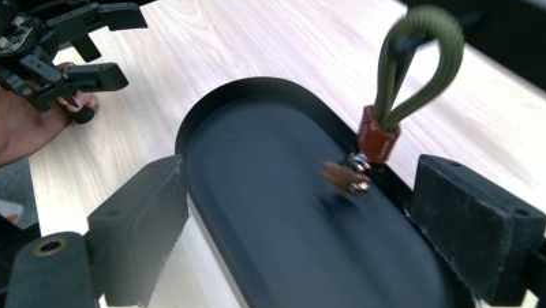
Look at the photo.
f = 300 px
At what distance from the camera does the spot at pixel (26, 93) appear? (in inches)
8.8in

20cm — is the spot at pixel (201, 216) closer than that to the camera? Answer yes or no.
no

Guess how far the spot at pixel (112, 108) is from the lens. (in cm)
34.1cm

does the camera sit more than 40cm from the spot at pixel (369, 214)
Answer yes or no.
no

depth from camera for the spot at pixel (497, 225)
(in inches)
2.5in

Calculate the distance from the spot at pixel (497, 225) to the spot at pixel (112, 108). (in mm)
369mm

